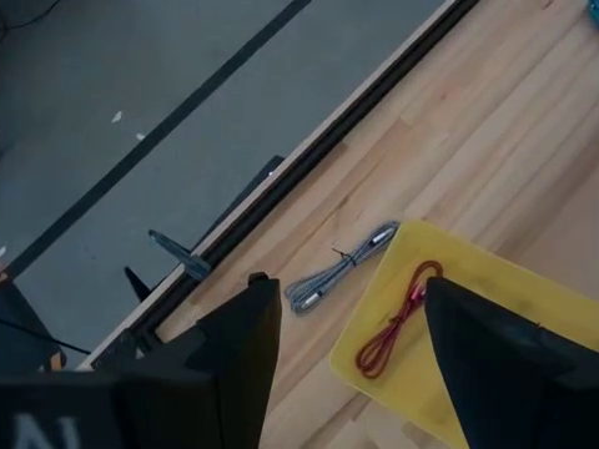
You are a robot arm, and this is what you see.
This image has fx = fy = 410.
Operator: How much space is there between your fingertips and the yellow tray @ x=408, y=391, in centimetres?
Robot: Around 38.2 cm.
